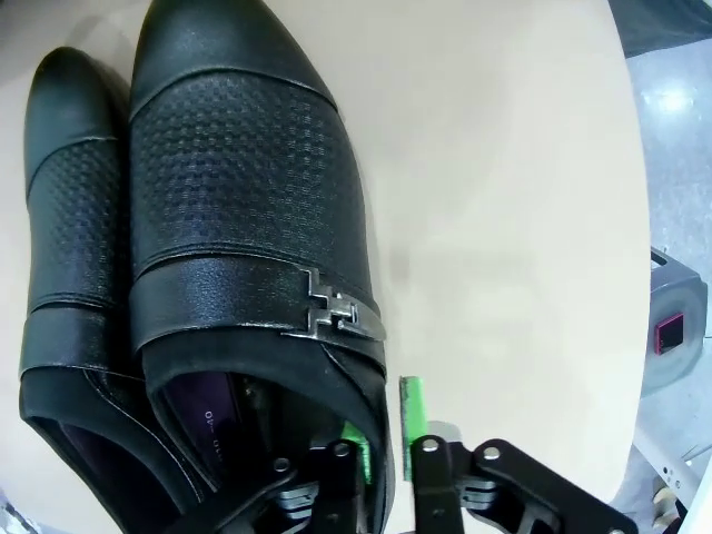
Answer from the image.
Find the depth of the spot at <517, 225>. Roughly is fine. 18 centimeters
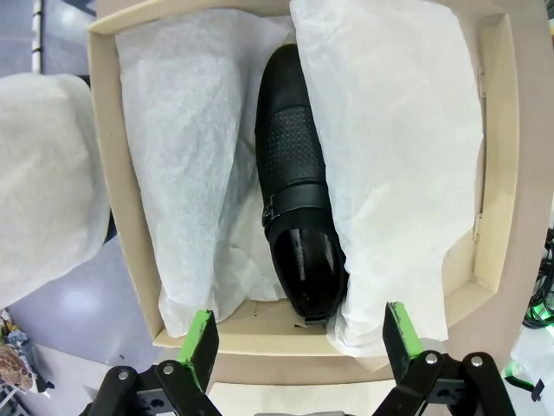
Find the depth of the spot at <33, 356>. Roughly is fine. 215 centimeters
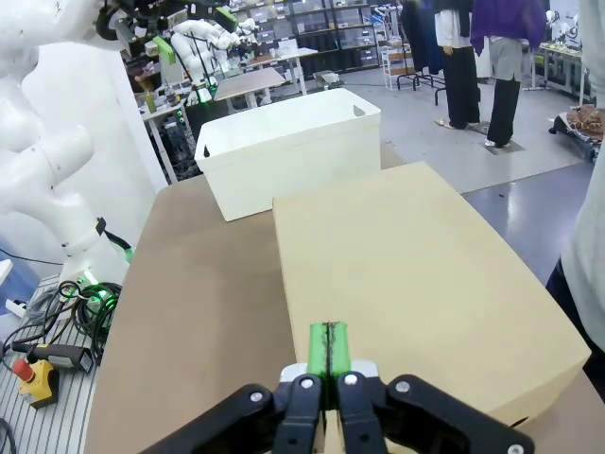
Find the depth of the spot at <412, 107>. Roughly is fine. 397 centimeters
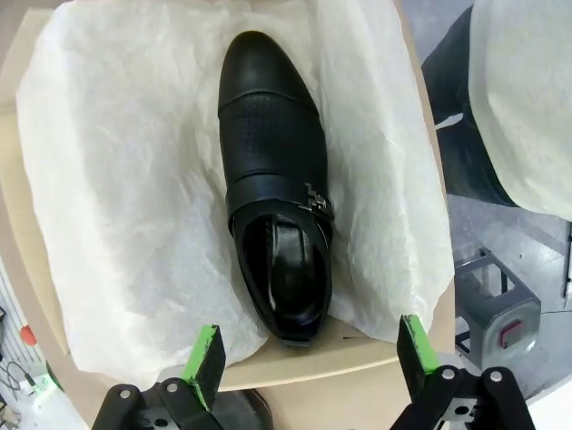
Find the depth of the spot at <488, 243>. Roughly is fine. 122 centimeters
